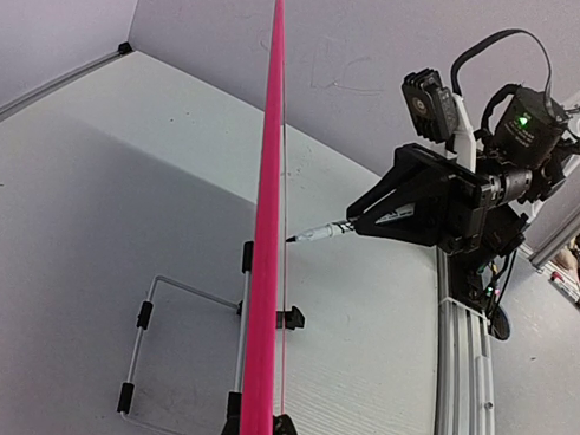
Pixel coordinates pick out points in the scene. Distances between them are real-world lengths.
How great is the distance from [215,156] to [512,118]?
425 millimetres

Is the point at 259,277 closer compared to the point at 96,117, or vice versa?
the point at 259,277

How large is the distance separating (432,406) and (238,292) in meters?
0.285

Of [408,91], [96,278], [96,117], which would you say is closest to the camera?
[408,91]

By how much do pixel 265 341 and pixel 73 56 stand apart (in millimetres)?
765

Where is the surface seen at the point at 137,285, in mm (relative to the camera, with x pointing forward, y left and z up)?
(396, 159, -71)

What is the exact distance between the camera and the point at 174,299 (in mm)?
404

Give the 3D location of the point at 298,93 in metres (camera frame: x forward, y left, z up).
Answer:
(0.792, -0.018, 0.250)

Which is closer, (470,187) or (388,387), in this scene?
(470,187)

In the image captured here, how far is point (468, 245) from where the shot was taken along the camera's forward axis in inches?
12.73

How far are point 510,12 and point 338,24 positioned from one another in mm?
323

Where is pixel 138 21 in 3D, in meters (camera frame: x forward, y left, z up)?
(0.788, 0.334, 0.443)

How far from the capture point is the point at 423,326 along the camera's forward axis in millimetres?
541

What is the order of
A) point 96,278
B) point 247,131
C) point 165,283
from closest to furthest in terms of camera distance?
point 96,278 < point 165,283 < point 247,131

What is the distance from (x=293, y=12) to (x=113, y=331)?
63.7 cm

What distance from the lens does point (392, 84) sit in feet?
2.381

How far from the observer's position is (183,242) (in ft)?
1.519

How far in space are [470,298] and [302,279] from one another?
0.307m

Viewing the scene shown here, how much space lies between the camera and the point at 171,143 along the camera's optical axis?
58.2cm

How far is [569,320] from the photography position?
0.743 meters

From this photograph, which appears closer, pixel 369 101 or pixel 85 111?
pixel 85 111

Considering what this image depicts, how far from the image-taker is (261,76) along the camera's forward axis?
2.601 feet

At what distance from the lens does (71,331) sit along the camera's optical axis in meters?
0.328
